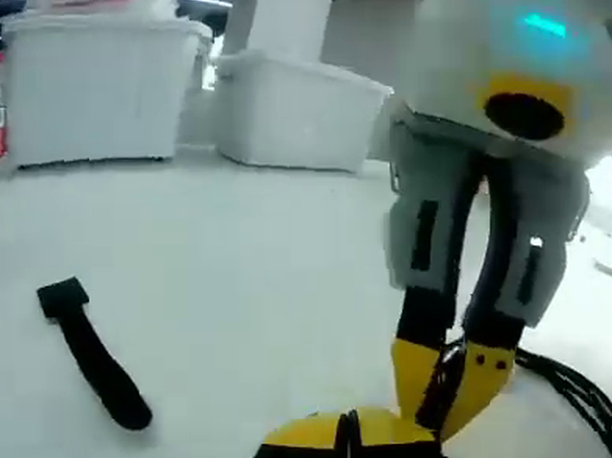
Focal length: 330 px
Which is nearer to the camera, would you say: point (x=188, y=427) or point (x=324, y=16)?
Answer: point (x=188, y=427)
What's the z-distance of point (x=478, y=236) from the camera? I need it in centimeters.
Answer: around 49.7 centimeters
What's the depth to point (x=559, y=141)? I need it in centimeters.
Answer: around 7.3 centimeters
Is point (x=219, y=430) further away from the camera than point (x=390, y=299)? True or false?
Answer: false
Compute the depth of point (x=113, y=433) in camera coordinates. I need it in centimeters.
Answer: around 10.1 centimeters
